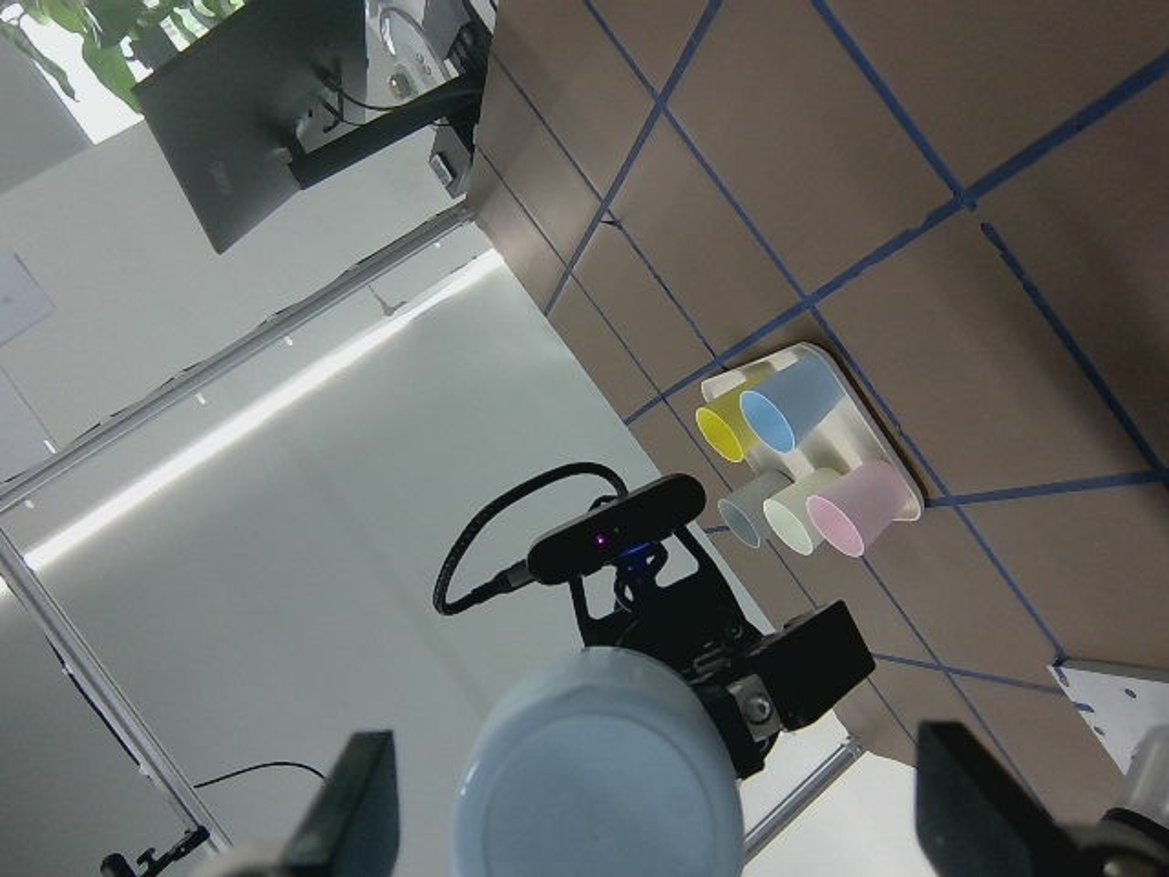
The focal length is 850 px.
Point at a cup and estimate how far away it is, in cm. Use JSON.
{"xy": [786, 406], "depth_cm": 82.1}
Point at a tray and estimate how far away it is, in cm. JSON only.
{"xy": [846, 439], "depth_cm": 91.2}
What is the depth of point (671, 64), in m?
0.771
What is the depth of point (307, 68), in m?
1.124
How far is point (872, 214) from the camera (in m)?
0.675
